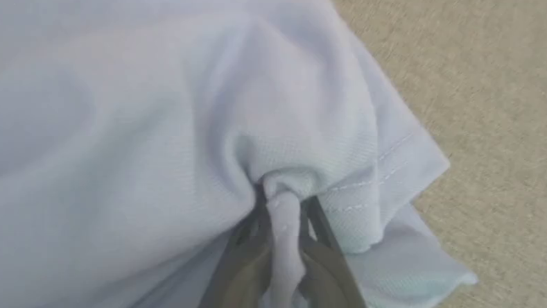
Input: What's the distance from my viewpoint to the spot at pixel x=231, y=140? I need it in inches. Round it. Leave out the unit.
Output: 4
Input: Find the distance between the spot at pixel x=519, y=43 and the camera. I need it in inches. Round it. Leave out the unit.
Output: 7
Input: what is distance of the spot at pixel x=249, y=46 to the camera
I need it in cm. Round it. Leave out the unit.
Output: 11
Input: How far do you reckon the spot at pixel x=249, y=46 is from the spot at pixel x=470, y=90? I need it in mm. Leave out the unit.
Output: 112
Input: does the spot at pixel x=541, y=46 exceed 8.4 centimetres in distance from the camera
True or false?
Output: True.
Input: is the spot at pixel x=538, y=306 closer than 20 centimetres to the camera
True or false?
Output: True.
